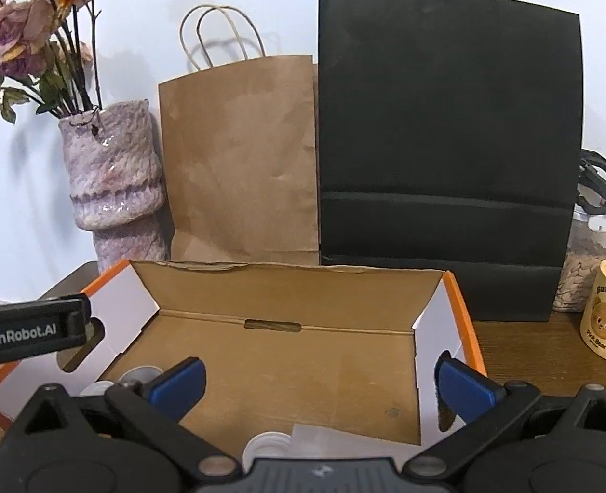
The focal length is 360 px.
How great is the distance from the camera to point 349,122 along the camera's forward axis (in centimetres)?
30.6

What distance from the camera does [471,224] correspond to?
0.31m

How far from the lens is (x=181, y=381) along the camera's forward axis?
107 mm

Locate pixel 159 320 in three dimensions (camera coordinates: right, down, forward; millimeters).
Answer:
(-159, 78, 367)

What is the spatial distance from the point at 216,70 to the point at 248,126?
0.08 metres

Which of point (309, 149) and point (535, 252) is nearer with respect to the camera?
point (535, 252)

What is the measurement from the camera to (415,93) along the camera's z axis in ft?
0.93

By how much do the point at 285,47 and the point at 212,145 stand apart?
14.8 centimetres

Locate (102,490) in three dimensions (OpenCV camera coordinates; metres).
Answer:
(-0.034, 0.038, 0.041)

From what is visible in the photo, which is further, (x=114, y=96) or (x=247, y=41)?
(x=114, y=96)

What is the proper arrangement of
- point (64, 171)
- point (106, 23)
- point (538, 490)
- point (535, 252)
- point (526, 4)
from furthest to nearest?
point (64, 171) > point (106, 23) > point (535, 252) > point (526, 4) > point (538, 490)

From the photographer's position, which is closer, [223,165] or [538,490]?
[538,490]

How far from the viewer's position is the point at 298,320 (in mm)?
344

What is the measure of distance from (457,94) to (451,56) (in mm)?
36

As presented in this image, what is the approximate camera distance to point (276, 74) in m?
0.35

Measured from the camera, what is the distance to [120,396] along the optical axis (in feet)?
0.25

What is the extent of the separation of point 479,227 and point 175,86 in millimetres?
381

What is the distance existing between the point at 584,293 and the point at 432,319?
206mm

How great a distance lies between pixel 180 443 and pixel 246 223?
0.35m

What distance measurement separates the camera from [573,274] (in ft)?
1.01

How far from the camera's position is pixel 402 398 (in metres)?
0.25

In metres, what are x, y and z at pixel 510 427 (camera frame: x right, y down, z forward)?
(0.045, 0.039, 0.062)

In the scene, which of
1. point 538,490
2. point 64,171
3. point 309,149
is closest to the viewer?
point 538,490
